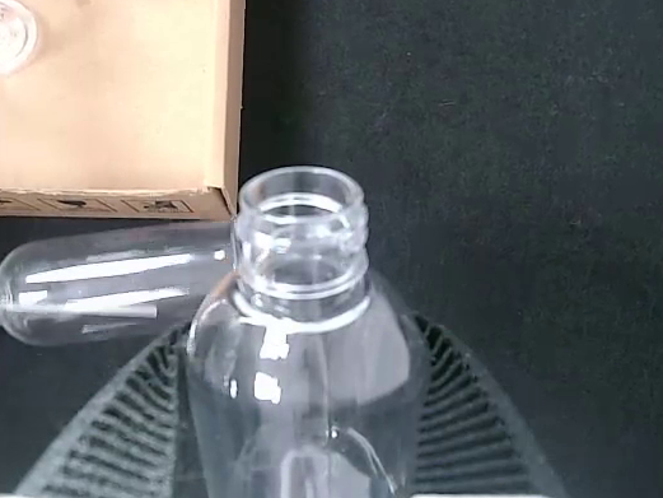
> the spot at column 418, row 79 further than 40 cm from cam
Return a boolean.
false
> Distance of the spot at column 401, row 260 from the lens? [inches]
10.0 in
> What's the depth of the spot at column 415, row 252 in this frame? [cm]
25.4 cm
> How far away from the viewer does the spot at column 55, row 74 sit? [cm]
26.6 cm
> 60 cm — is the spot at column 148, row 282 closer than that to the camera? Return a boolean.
true
